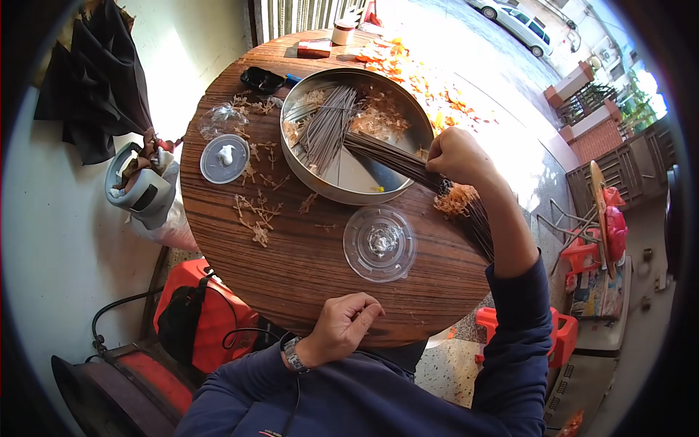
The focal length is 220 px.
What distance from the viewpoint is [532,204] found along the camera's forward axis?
1.397 meters

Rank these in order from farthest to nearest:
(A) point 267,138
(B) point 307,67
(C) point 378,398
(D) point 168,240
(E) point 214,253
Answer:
(D) point 168,240 > (B) point 307,67 > (A) point 267,138 > (E) point 214,253 > (C) point 378,398

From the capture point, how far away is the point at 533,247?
0.220 meters

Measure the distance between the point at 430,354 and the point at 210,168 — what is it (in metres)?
1.322

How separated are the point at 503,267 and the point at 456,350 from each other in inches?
46.00

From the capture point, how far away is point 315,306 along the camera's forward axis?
35.6 centimetres

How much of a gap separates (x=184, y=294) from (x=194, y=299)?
1.29 inches

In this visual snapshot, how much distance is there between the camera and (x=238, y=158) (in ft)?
1.217

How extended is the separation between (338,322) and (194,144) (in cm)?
42.7

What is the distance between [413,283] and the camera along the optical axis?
395 mm

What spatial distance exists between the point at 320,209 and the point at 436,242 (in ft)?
0.785

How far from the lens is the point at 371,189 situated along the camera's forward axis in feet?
1.356

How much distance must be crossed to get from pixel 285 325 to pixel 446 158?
0.363 meters

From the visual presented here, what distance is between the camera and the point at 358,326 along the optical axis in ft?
0.920

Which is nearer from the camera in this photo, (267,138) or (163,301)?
(267,138)

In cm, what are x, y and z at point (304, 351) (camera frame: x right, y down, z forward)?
(-5.7, 19.3, 29.4)

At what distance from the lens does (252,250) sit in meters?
0.352

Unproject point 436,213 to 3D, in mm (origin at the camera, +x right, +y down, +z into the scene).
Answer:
(194, -21, 433)

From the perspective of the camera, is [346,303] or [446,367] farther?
[446,367]

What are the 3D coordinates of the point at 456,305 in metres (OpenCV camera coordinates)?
(0.239, 0.171, 0.403)

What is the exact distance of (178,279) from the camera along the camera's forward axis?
1.698 ft

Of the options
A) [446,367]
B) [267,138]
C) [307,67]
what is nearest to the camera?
[267,138]

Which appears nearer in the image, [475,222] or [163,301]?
[475,222]
